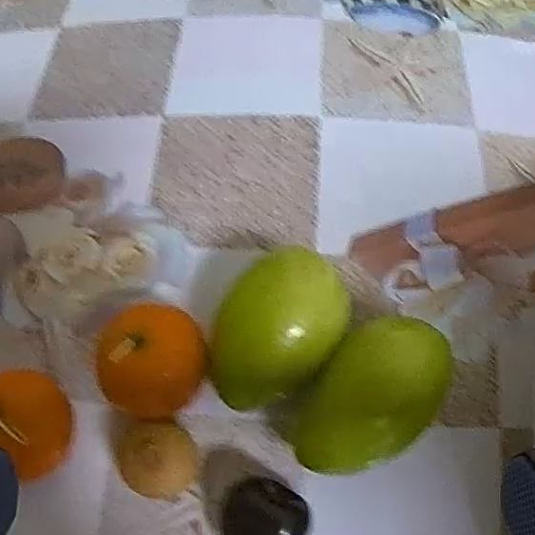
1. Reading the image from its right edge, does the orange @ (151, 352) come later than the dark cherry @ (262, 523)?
yes
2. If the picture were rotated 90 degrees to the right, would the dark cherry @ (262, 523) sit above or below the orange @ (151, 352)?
below
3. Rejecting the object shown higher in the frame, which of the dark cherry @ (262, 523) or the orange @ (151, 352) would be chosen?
the dark cherry
